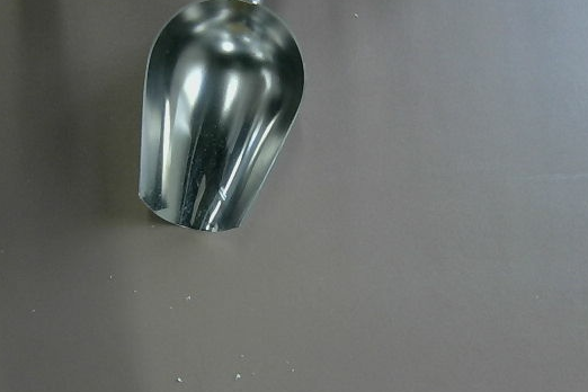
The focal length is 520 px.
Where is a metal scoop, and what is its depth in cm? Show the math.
Pixel: (223, 79)
Edge pixels: (147, 71), (302, 86)
Size in pixels = sqrt((302 - 147)^2 + (86 - 71)^2) = 156 px
Actual size ≈ 9.5 cm
Distance = focal length * actual size / size in pixels = 520 * 9.5 / 156 = 31.7 cm
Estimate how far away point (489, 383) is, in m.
0.370
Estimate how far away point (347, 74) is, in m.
0.363
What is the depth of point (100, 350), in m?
0.346
